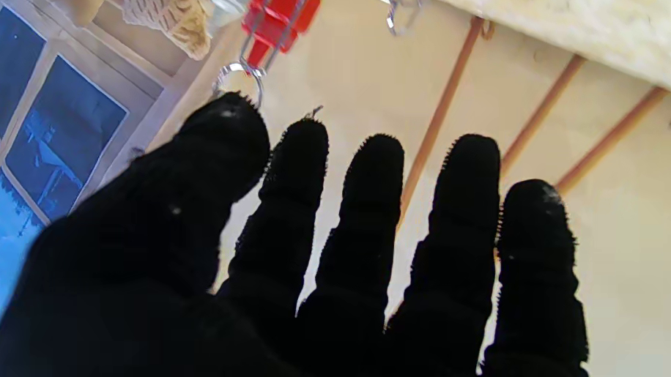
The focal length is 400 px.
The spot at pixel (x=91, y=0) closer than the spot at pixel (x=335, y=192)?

No.

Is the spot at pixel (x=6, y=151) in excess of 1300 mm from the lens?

No.

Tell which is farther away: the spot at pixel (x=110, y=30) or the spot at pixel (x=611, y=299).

The spot at pixel (x=110, y=30).

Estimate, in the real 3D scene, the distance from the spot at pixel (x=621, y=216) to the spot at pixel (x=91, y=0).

775 mm.

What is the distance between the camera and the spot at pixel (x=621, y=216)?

360 mm.

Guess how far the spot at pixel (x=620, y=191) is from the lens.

362 mm.

